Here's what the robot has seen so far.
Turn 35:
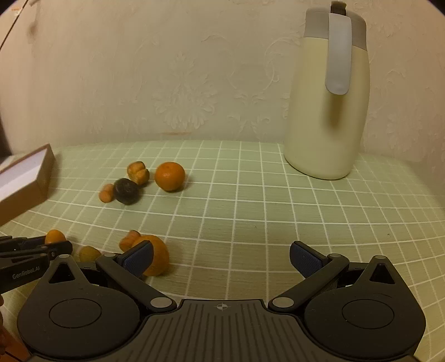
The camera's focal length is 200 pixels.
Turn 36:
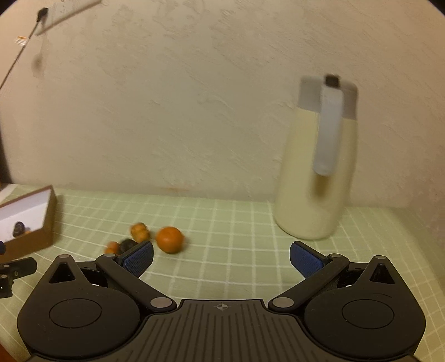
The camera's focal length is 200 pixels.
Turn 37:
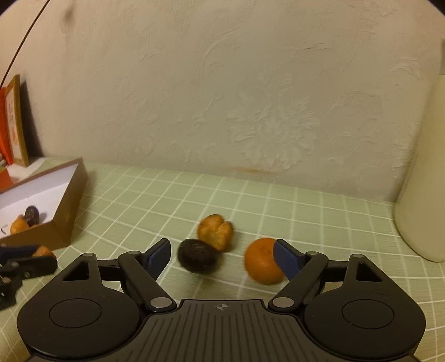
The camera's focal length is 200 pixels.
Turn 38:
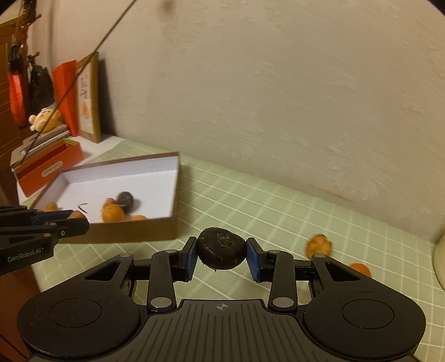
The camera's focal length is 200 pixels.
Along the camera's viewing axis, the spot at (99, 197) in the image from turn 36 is 45.9 centimeters out.
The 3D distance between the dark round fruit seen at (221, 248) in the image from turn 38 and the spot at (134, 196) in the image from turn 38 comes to 31.5 centimeters.
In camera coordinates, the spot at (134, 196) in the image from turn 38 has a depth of 39.0 centimeters.
